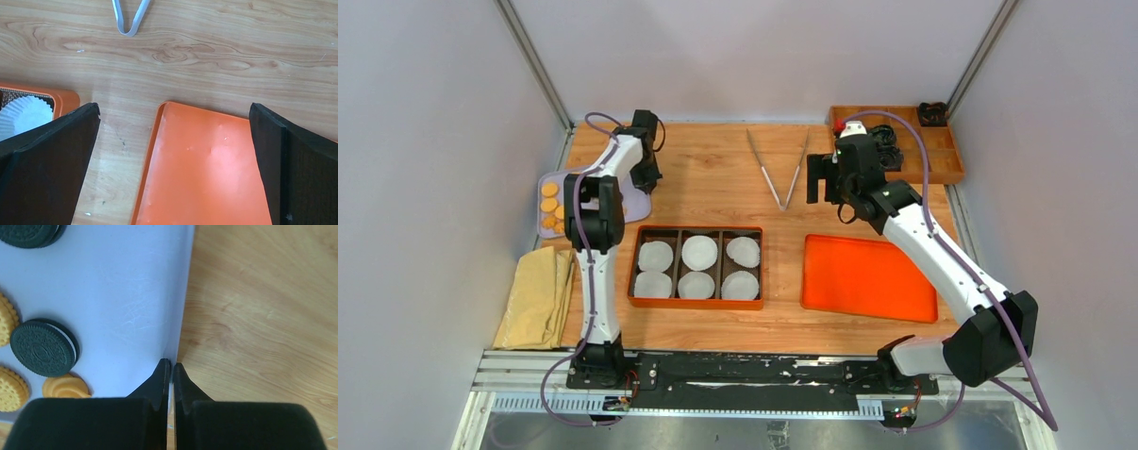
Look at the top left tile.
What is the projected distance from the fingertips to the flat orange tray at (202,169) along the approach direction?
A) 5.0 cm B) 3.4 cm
A) 5.0 cm
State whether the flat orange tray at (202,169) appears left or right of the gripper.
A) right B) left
A) right
